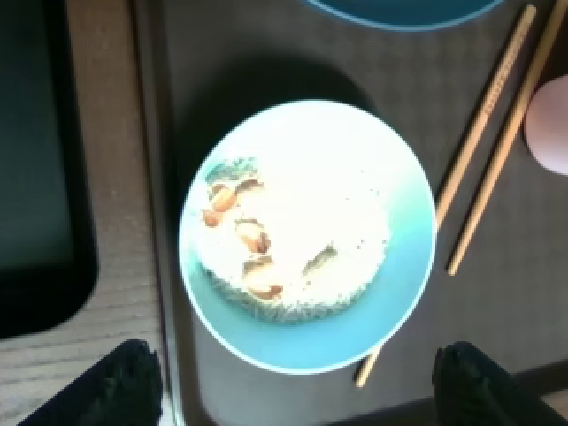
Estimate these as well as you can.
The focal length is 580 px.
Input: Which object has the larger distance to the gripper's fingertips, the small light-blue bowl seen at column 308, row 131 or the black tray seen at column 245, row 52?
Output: The black tray.
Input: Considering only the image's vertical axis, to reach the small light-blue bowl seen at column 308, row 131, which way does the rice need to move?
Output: Up.
